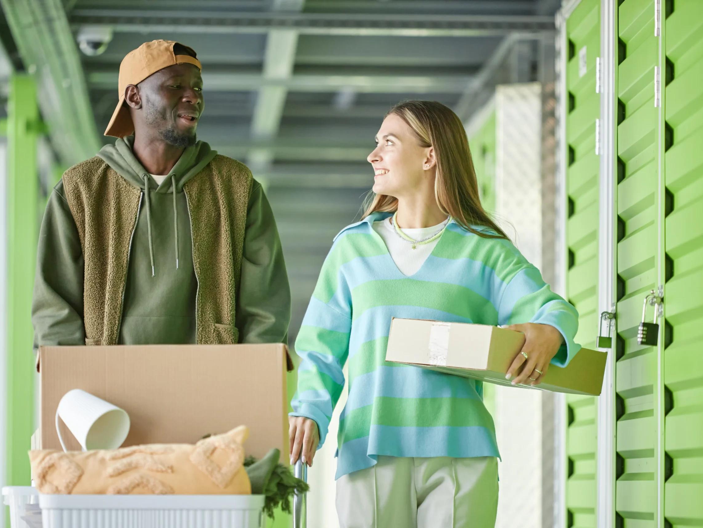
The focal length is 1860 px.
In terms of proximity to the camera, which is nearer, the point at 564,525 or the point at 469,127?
the point at 564,525

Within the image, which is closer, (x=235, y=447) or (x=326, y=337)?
(x=235, y=447)

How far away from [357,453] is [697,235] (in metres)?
1.18

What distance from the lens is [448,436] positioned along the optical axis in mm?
3921

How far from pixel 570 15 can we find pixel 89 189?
10.6ft

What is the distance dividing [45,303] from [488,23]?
16.4ft

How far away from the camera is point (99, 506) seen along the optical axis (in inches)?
123

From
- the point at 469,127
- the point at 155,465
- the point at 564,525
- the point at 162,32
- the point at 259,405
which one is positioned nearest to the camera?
the point at 155,465

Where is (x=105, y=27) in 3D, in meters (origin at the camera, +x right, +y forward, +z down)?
(-1.24, 9.33, -1.19)

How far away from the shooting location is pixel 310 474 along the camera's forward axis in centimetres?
1382

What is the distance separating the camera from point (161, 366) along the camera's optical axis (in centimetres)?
377

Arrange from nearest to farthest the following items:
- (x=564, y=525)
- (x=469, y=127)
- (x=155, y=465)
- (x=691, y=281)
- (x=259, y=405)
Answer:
(x=155, y=465)
(x=259, y=405)
(x=691, y=281)
(x=564, y=525)
(x=469, y=127)

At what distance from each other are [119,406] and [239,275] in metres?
0.87

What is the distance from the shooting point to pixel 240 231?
455 cm

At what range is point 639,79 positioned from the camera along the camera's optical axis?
562cm

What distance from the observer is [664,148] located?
16.8 feet

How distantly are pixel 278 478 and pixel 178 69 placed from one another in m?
1.45

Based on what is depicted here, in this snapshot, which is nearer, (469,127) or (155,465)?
(155,465)

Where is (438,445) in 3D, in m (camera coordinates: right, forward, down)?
(0.18, 3.90, 0.38)

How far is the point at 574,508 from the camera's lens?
696 centimetres

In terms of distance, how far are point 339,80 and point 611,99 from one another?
573cm

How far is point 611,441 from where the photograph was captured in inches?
236

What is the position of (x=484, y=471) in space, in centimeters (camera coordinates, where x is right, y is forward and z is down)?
(28, 393, 44)
